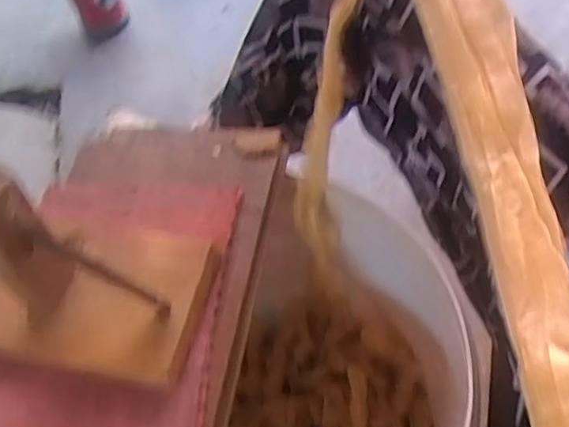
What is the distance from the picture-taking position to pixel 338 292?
57.6 cm

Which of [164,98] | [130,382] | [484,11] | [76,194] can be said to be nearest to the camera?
[484,11]

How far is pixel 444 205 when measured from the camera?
0.430 metres

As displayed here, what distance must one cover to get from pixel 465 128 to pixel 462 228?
23.1cm

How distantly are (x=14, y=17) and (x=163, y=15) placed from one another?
26.4 centimetres

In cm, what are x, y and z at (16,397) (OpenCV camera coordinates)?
(-15.4, 10.6, 35.4)

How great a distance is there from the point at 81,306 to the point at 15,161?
0.662 m

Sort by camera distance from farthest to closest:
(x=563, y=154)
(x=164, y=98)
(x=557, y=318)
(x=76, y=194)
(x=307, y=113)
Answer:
1. (x=164, y=98)
2. (x=307, y=113)
3. (x=76, y=194)
4. (x=563, y=154)
5. (x=557, y=318)

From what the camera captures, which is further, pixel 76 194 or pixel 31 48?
pixel 31 48

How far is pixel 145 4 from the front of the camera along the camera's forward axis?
1047mm

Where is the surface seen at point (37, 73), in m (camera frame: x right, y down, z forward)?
(-0.404, -0.230, 0.999)

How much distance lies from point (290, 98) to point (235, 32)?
0.560 m

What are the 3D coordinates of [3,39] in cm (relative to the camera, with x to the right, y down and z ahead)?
(-49.0, -30.6, 106.9)

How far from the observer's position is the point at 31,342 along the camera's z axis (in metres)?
0.364

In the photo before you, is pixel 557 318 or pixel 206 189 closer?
pixel 557 318

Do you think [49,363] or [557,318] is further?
[49,363]

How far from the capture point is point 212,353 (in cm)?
35.7

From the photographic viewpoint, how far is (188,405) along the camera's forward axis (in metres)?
0.342

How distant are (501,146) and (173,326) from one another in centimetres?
22.6

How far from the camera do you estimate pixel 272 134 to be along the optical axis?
0.440 m

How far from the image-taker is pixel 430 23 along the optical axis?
23.6 cm

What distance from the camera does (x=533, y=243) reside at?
6.78 inches

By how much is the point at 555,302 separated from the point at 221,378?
0.230 metres
